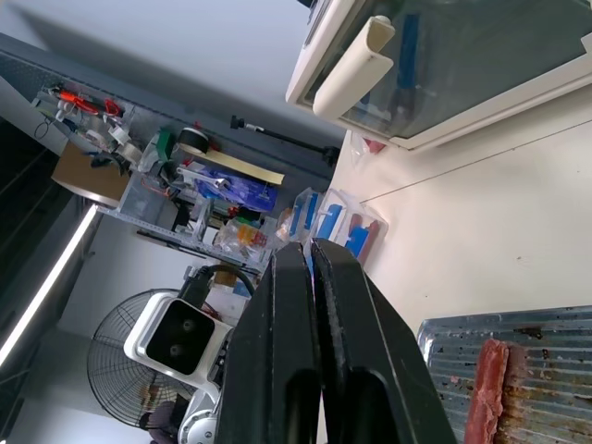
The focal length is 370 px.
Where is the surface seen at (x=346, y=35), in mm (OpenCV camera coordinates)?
(40, -135, 262)

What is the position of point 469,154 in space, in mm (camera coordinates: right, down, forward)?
(198, -74, 402)

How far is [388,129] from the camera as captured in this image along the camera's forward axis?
42.1 centimetres

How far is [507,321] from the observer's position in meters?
0.26

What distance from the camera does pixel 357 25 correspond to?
251 millimetres

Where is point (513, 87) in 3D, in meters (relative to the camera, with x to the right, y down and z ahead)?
(0.172, -0.104, 0.279)

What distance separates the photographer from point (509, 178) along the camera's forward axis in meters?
0.33

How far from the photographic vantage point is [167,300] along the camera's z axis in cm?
25.0

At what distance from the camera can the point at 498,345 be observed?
0.831 ft

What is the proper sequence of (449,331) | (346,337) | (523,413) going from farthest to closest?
(449,331), (523,413), (346,337)

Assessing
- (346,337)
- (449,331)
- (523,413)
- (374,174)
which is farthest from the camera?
(374,174)

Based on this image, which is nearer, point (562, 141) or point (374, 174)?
point (562, 141)

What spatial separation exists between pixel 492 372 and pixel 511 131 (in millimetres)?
224

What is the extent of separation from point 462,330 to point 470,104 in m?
0.20

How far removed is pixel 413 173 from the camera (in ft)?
1.70

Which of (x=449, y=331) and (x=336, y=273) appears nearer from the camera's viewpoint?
(x=336, y=273)

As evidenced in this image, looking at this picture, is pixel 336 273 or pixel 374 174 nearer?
pixel 336 273

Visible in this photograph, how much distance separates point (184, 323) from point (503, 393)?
0.22 m

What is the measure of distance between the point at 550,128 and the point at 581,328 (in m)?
0.17

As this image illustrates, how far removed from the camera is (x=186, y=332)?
0.813ft

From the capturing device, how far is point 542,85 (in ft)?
0.86

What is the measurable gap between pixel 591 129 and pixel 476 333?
174 mm

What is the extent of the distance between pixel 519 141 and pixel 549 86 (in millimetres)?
79
